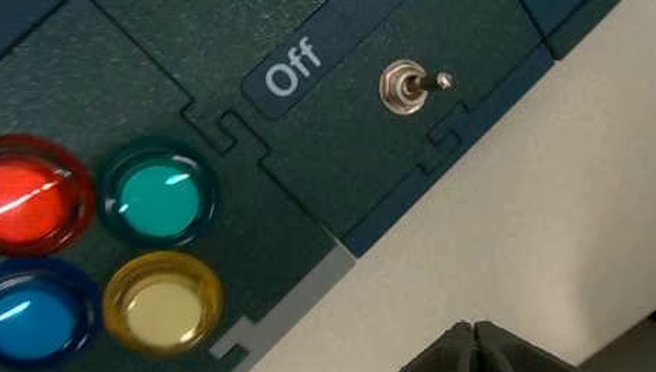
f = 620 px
Question: Which is more close to camera, the surface at (447, 221) or the surface at (208, 105)?
Answer: the surface at (208, 105)

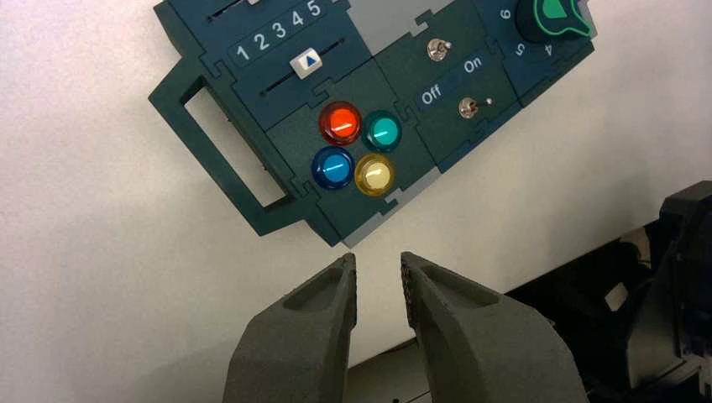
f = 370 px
Question: Which is more close to camera, the surface at (562, 138) or the surface at (75, 356)?
Answer: the surface at (75, 356)

